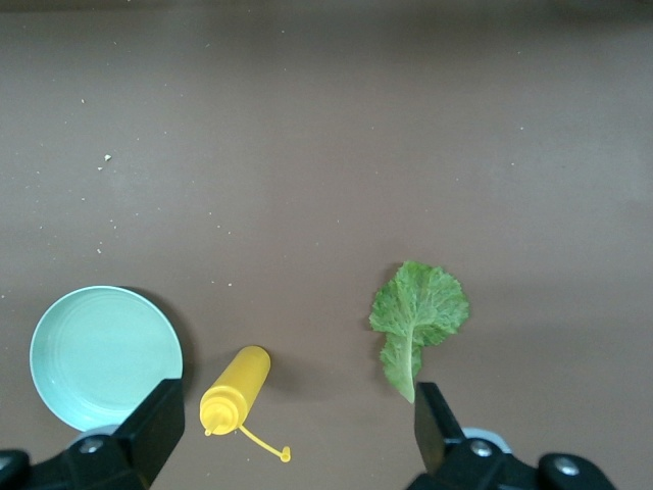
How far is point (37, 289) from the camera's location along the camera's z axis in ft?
1.719

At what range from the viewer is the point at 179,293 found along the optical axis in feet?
1.706

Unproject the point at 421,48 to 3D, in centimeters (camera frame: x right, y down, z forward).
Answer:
(11.6, -24.8, 49.1)

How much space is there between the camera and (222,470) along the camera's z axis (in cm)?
53.8

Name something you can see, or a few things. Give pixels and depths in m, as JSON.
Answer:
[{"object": "leaf", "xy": [415, 315], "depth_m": 0.495}]

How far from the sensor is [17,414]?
0.538m

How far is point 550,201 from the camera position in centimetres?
50.2

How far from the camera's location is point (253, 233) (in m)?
0.512

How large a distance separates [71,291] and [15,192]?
0.148 meters

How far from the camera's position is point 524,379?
0.520 m

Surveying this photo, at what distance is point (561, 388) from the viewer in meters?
0.520

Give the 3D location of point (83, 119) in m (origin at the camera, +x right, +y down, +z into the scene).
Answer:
(-0.318, -0.164, 0.506)

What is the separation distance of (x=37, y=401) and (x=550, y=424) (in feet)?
2.286

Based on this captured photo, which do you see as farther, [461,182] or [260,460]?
[260,460]

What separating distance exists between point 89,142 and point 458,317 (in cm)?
52.7

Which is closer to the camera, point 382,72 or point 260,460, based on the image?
point 382,72

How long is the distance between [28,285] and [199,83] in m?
0.353
